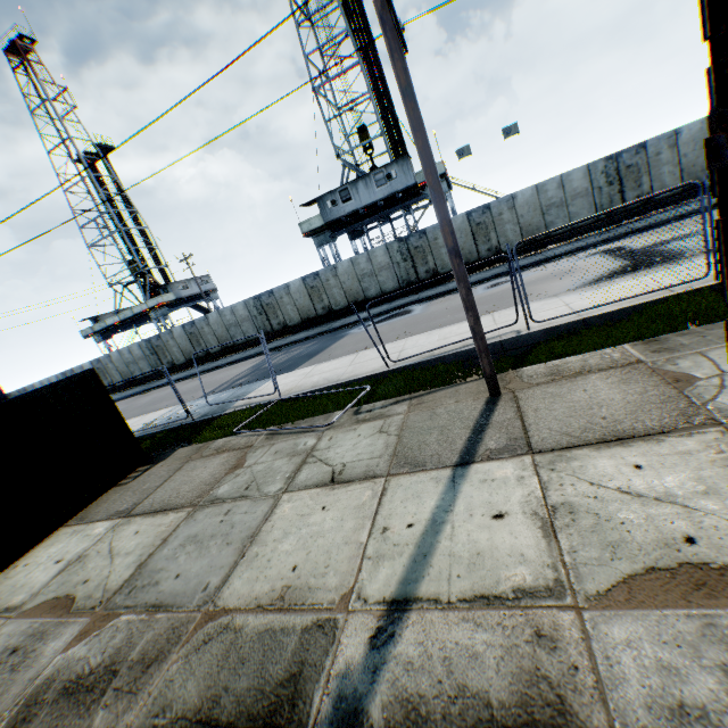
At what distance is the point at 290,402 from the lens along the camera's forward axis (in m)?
11.0

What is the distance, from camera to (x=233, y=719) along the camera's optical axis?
10.0 ft

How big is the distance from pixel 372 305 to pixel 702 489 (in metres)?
21.1

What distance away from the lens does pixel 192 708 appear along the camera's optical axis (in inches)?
129

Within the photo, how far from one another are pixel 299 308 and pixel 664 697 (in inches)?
965

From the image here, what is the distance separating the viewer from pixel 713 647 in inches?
93.6

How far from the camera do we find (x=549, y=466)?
4445 mm

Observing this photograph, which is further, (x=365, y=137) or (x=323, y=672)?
(x=365, y=137)

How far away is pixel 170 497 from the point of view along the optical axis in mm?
7641

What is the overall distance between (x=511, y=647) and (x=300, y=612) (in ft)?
6.86

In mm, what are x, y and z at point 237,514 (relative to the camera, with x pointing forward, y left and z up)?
(6043, 2106, -2502)

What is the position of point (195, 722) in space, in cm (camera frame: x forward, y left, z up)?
(314, 146, -309)

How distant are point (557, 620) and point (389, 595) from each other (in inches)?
59.0

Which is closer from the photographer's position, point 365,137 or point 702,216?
point 702,216

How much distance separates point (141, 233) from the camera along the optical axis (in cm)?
4419

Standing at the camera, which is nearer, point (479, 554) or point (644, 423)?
point (479, 554)

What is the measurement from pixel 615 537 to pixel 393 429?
3.96 m

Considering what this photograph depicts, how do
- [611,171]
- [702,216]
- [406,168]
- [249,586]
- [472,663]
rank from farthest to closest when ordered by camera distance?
[406,168]
[611,171]
[702,216]
[249,586]
[472,663]

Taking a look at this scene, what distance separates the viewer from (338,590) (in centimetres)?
388

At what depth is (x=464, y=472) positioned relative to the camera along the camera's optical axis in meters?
4.93

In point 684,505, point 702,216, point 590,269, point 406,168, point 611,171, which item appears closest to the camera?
point 684,505

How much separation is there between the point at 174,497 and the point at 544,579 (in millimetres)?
7089

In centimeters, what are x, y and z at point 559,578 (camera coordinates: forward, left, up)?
(316, -169, -186)
